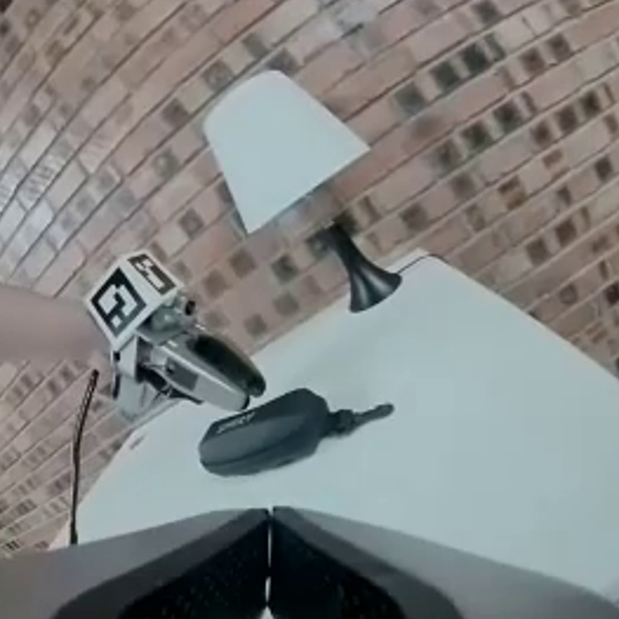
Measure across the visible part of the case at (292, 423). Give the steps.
Actual size ≈ 5.8 cm
Endpoints: (281, 396), (305, 455)
Size in pixels = √((305 − 281)² + (455 − 396)²) = 64 px
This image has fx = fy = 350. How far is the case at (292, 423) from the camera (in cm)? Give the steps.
Distance = focal length × actual size ÷ size in pixels = 350 × 5.8 ÷ 64 = 31.7 cm
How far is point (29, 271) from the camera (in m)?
0.771
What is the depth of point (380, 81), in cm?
52.2
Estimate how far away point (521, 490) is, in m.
0.159
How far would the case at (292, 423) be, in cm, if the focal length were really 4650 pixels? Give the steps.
Distance = focal length × actual size ÷ size in pixels = 4650 × 5.8 ÷ 64 = 421.4 cm
